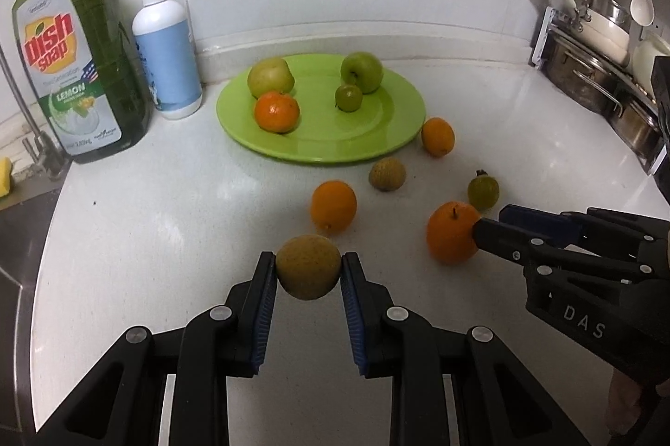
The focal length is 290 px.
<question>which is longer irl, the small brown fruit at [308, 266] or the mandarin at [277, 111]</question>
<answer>mandarin</answer>
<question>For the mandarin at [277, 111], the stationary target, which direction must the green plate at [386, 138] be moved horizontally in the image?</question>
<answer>left</answer>
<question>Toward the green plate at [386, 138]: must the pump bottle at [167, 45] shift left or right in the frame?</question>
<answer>right</answer>
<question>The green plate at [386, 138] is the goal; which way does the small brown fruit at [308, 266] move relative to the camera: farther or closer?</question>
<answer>farther</answer>
